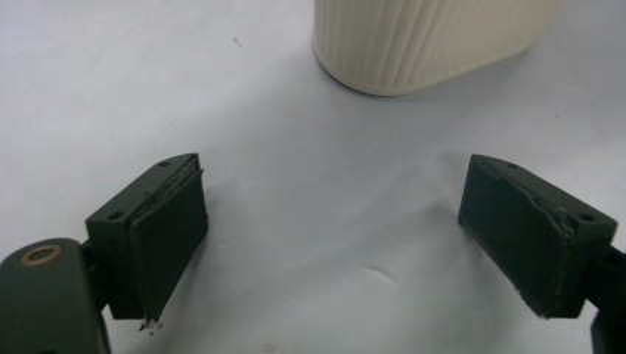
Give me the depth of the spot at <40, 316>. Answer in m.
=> Roughly 0.051 meters.
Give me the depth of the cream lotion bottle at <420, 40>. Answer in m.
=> Roughly 0.099 meters.
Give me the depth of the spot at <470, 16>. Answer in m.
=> Roughly 0.097 meters.
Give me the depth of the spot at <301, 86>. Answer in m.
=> Roughly 0.124 meters.
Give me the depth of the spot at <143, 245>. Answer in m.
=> Roughly 0.066 meters.
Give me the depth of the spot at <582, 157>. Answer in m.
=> Roughly 0.114 meters.
